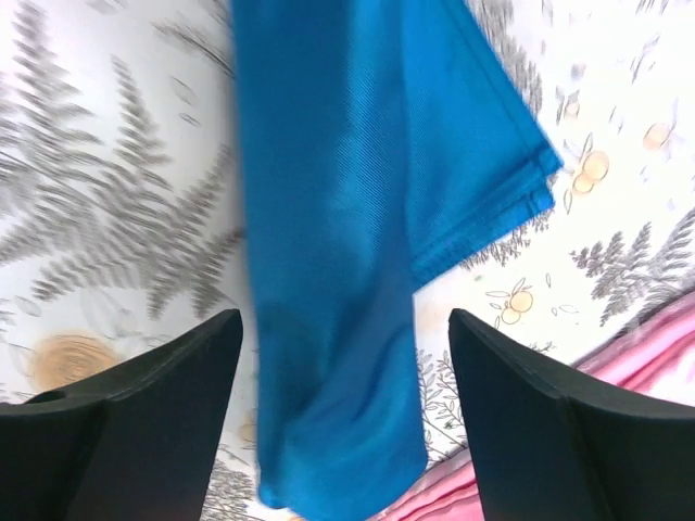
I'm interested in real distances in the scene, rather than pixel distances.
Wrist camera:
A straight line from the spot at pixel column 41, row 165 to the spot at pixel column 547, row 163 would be 18.2 cm long.
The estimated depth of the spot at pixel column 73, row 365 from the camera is 18.3 cm.
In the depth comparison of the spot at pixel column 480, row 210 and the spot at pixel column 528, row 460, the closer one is the spot at pixel column 528, row 460.
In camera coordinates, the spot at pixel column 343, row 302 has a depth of 14.8 cm.
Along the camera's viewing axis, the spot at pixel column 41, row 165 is 15.2 cm out.
